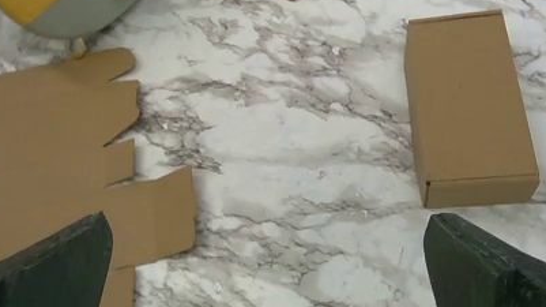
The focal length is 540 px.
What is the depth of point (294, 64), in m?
0.596
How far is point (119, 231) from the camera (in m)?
0.537
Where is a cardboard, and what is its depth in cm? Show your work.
Location: (474, 157)
Endpoints: (410, 118), (522, 104)
Apparent size = √((522 − 410)² + (118 − 104)²) = 113 px
Physical size ≈ 9.8 cm
Distance = focal length × physical size / apparent size = 540 × 9.8 / 113 = 46.8 cm
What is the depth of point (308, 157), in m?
0.540
